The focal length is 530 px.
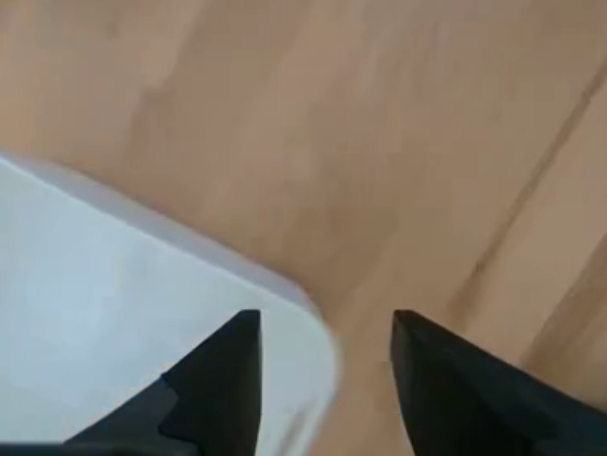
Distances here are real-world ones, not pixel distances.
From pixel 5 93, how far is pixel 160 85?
0.283ft

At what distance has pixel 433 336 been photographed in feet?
0.29

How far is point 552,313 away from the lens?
0.28m

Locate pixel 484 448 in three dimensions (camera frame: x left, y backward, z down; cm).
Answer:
(-2.3, -6.7, 2.8)

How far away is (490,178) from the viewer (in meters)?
0.28

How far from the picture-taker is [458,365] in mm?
77

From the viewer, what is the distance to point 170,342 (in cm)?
28.7

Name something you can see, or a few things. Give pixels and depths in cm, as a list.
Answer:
- white basket [59,328]: 28.8 cm

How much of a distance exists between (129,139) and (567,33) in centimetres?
22.9

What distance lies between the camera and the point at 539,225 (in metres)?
0.28

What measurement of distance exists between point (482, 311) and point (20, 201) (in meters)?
0.26

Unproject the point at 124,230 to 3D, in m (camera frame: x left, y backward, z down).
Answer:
(0.098, -0.283, 0.001)

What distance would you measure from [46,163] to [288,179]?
13.3 cm

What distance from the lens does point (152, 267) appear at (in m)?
0.28

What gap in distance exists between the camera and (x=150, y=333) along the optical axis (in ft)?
0.94
